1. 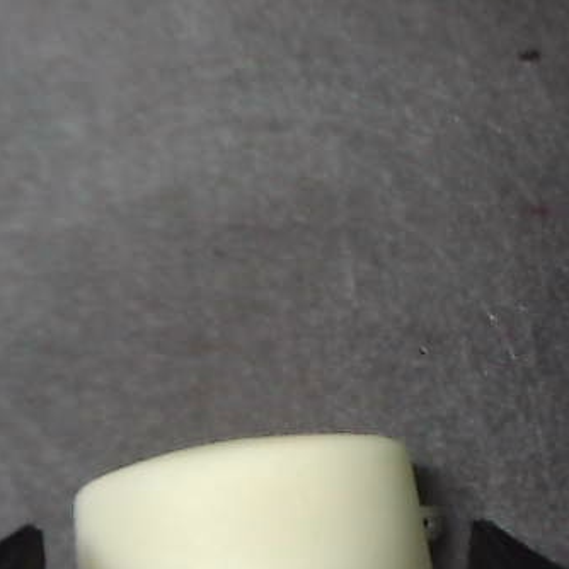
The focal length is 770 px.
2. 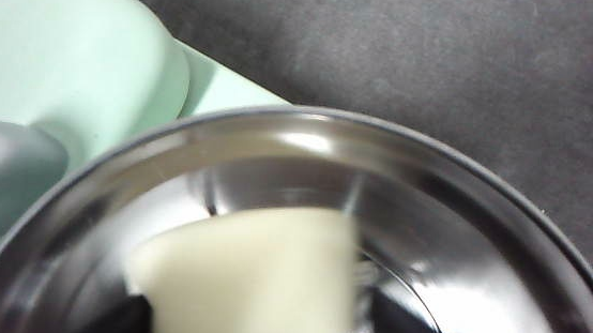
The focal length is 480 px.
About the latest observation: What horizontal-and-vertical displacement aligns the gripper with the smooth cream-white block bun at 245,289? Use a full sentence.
The sideways and vertical offset from the gripper's axis to the smooth cream-white block bun at 245,289 is 4 mm left and 4 mm up.
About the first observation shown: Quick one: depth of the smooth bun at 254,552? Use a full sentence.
The distance from the camera to the smooth bun at 254,552 comes out to 120 mm.
